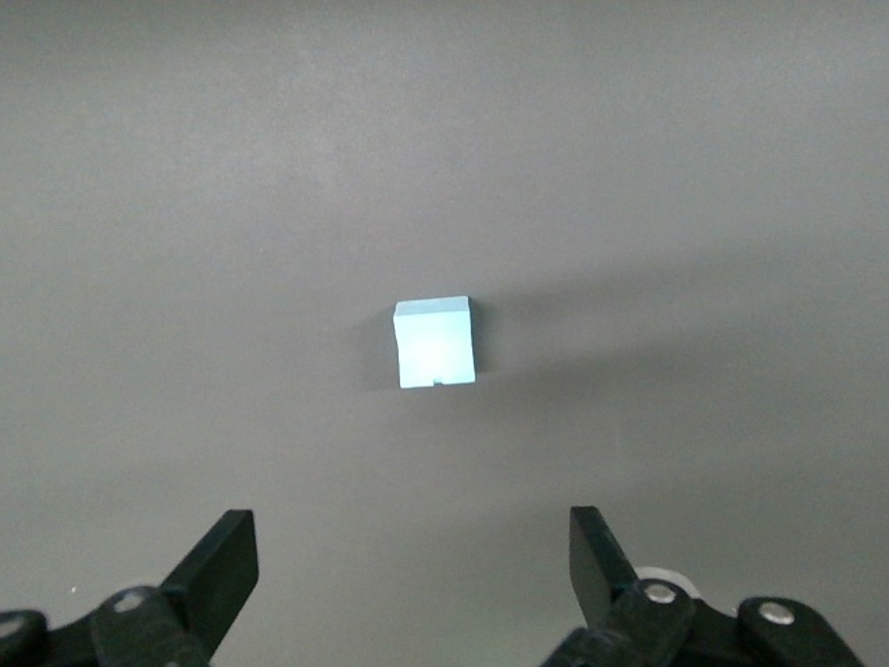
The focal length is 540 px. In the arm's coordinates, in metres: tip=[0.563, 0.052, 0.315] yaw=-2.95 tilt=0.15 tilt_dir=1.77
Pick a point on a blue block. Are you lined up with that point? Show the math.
Blue block: at (434, 327)
Where the gripper would land: (435, 341)
Gap right in the picture ≈ -0.001 m
Gap up in the picture ≈ 0.011 m
Picture right, in the arm's axes = (cos(yaw), sin(yaw)) = (cos(-2.95), sin(-2.95)) = (-0.982, -0.190)
Picture up, in the arm's axes = (-sin(yaw), cos(yaw)) = (0.190, -0.982)
Move = gap right × picture right + gap up × picture up = -0.001 × (-0.982, -0.190) + 0.011 × (0.190, -0.982) = (0.003, -0.011) m
Goal = tip + move = (0.563, 0.052) + (0.003, -0.011) = (0.566, 0.041) m
Distance to move = √(0.003² + (-0.011)²) = 0.011 m
Lined up (within 0.02 m)? 0.011 < 0.02, so yes
